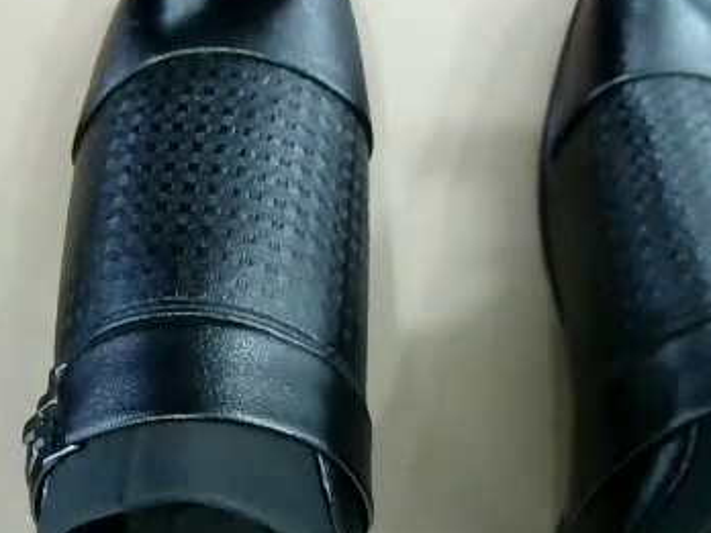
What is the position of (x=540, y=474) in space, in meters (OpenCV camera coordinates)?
(0.061, 0.066, 0.229)

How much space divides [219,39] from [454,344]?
0.377ft

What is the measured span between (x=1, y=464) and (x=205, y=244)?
0.408ft

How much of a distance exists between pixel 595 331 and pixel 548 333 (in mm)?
48

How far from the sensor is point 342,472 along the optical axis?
0.148m

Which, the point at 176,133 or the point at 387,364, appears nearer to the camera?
the point at 176,133

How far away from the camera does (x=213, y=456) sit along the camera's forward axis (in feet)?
0.424

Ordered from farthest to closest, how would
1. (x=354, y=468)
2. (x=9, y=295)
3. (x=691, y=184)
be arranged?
(x=9, y=295) > (x=691, y=184) > (x=354, y=468)

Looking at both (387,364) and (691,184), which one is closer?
(691,184)

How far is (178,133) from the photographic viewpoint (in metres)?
0.173

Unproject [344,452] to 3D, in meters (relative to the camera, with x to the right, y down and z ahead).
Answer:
(-0.002, 0.038, 0.151)

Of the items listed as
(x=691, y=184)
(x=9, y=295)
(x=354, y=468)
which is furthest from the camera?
(x=9, y=295)

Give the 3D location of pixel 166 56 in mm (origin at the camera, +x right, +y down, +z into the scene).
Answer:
(-48, -55, 183)

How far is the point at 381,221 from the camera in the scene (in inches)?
9.02

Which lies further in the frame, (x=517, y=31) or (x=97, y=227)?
(x=517, y=31)

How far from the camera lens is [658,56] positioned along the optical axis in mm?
191

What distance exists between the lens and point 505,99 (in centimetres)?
23.2

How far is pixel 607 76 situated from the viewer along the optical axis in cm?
19.5

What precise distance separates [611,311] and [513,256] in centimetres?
5.7

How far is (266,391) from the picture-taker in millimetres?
141

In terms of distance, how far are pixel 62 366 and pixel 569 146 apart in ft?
0.480

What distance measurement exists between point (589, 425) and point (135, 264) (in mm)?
116

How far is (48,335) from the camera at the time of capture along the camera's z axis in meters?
0.221
